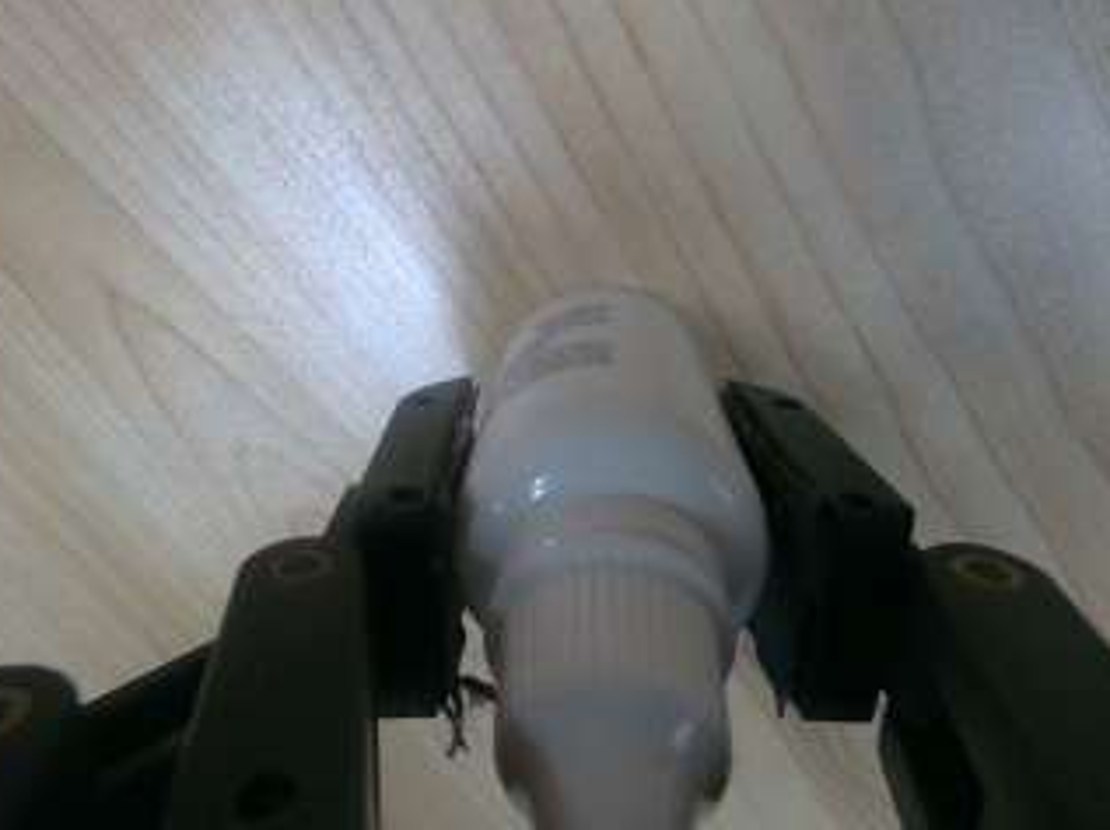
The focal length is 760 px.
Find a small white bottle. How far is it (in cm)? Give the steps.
Pixel: (611, 509)
Opposite edges: (460, 558), (765, 558)
Apparent span = 765 − 460 = 305 px
Real span ≈ 3.1 cm
Depth = focal length × real span ÷ apparent span = 760 × 3.1 ÷ 305 = 7.7 cm
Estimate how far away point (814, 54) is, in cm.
9.7
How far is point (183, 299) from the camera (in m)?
0.118
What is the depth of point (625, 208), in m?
0.107
